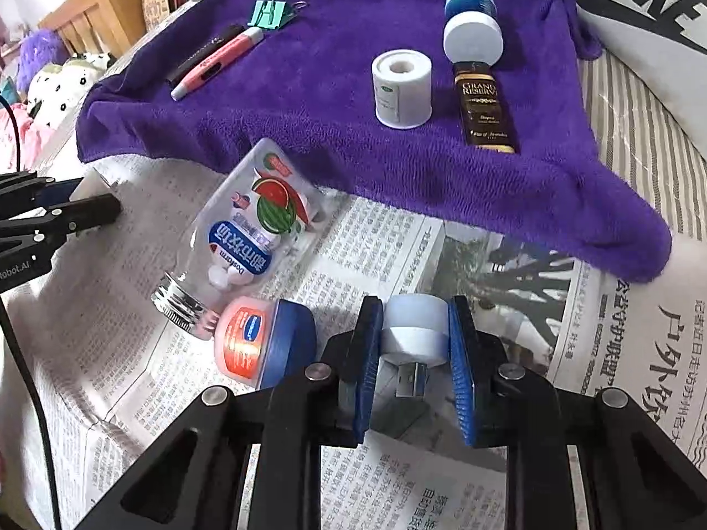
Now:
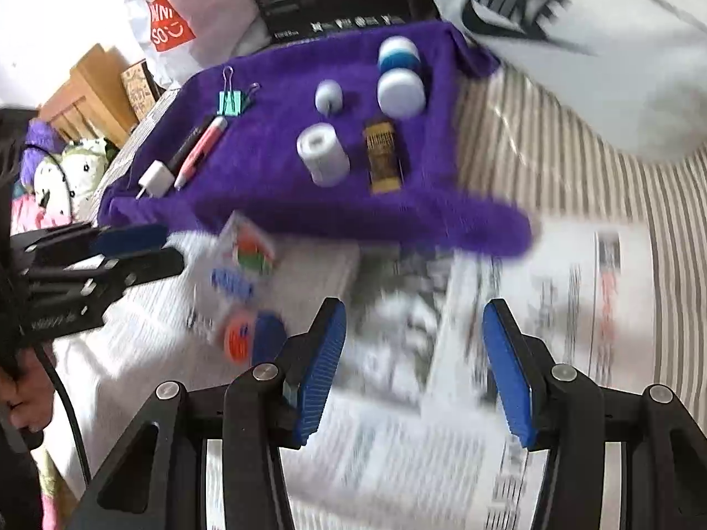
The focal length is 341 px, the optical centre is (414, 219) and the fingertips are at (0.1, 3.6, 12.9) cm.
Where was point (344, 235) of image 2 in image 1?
[423, 204]
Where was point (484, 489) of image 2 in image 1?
out of view
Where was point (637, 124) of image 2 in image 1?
out of view
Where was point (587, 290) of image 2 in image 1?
out of view
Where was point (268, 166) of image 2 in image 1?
[313, 91]
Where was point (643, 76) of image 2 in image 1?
out of view
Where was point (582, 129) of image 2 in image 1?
[688, 145]
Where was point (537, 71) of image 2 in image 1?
[656, 67]
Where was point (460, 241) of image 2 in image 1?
[588, 246]
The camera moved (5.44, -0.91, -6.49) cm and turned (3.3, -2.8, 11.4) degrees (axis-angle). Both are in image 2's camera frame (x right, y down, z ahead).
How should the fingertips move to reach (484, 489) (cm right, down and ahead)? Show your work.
In image 1: out of view, so can't triangulate
Estimated depth ≈ 11.9 cm
Right of the camera ≈ 3.2 cm
Down from the camera ≈ 12.5 cm
Offset = (right, down, depth) - fingertips = (3.2, 12.5, 11.9) - (0.1, 3.6, 12.9) = (3.1, 8.9, -1.0) cm
Would the fingertips close on that exact spot? no
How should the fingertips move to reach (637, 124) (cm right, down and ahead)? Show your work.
In image 1: out of view, so can't triangulate
Estimated depth ≈ 18.3 cm
Right of the camera ≈ 14.7 cm
Down from the camera ≈ -6.3 cm
Offset = (right, down, depth) - fingertips = (14.7, -6.3, 18.3) - (0.1, 3.6, 12.9) = (14.6, -9.9, 5.4) cm
Would the fingertips close on that exact spot? no
